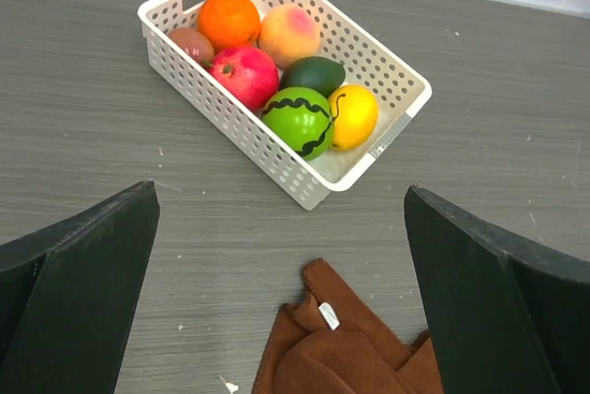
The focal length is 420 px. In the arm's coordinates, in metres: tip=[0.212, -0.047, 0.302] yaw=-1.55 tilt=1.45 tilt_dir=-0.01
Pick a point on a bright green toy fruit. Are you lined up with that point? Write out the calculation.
Bright green toy fruit: at (297, 113)
Where the gripper would land if it went straight down: (204, 326)
Offset right in the picture ~ 0.065 m
Offset up in the picture ~ 0.192 m
Picture right, in the arm's axes = (cos(yaw), sin(yaw)) = (cos(-1.55), sin(-1.55)) = (0.021, -1.000)
Picture up, in the arm's axes = (-sin(yaw), cos(yaw)) = (1.000, 0.021)
Move = offset right * picture right + offset up * picture up = 0.065 * (0.021, -1.000) + 0.192 * (1.000, 0.021) = (0.193, -0.061) m
Goal = tip + move = (0.212, -0.047) + (0.193, -0.061) = (0.405, -0.108) m
Length of the move = sqrt(0.193**2 + (-0.061)**2) = 0.202 m
Lined up (within 0.02 m)? 0.202 >= 0.02, so no
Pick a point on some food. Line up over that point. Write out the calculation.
Food: at (290, 34)
Where the gripper would land if it went straight down: (204, 326)
Offset right in the picture ~ 0.062 m
Offset up in the picture ~ 0.324 m
Picture right, in the arm's axes = (cos(yaw), sin(yaw)) = (cos(-1.55), sin(-1.55)) = (0.021, -1.000)
Picture up, in the arm's axes = (-sin(yaw), cos(yaw)) = (1.000, 0.021)
Move = offset right * picture right + offset up * picture up = 0.062 * (0.021, -1.000) + 0.324 * (1.000, 0.021) = (0.325, -0.055) m
Goal = tip + move = (0.212, -0.047) + (0.325, -0.055) = (0.537, -0.102) m
Length of the move = sqrt(0.325**2 + (-0.055)**2) = 0.330 m
Lined up already (within 0.02 m)? 0.330 >= 0.02, so no
